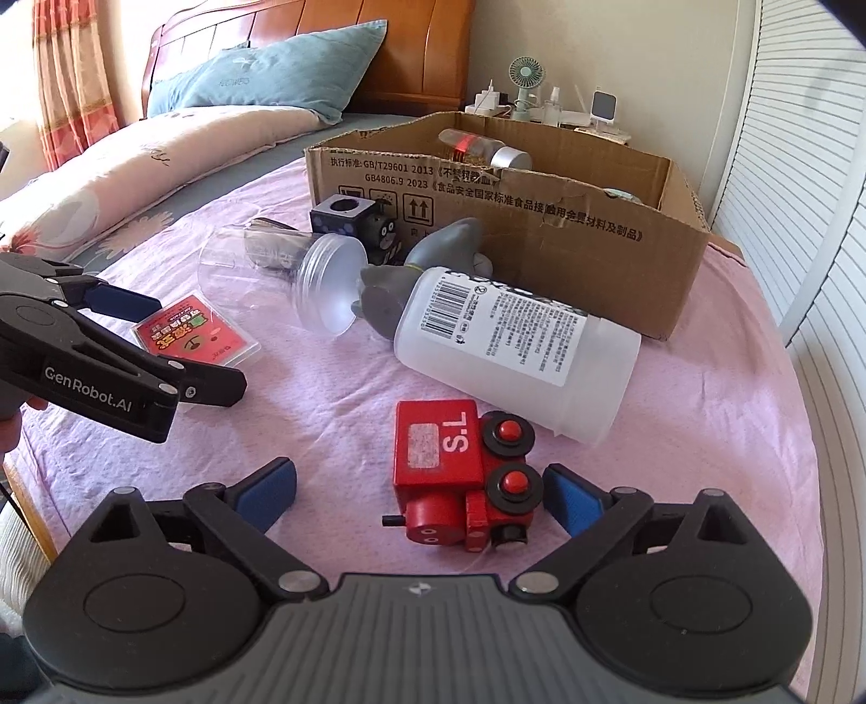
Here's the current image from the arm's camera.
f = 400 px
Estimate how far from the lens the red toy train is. Roughly 12.3 cm from the viewpoint.
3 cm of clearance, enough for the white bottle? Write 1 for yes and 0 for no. 0
